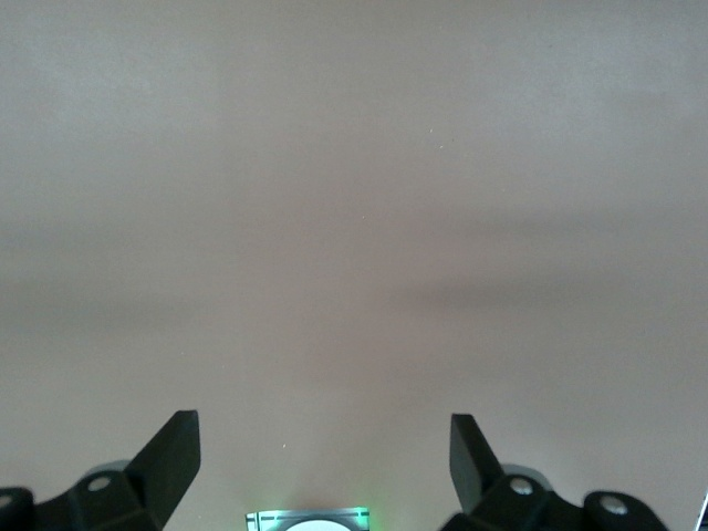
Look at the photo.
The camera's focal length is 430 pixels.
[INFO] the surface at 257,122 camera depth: 50 cm
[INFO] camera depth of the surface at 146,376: 59 cm
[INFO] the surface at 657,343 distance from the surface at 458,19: 53 cm
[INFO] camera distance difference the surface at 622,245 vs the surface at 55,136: 8 cm
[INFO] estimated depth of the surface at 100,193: 52 cm
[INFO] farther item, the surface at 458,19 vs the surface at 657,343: The surface at 657,343
